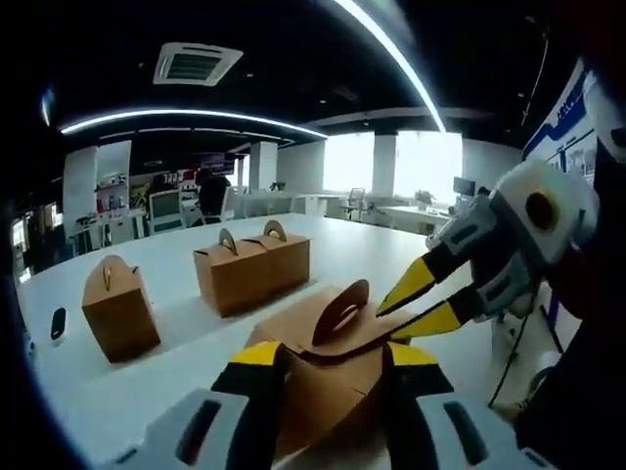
distance camera to point (227,268) = 25.8 centimetres
point (395,130)/point (288,246) closer to camera = point (288,246)
straight-line distance point (395,130) to point (483,225) = 514.1 centimetres
farther from lens, point (483,225) or point (424,132) = point (424,132)
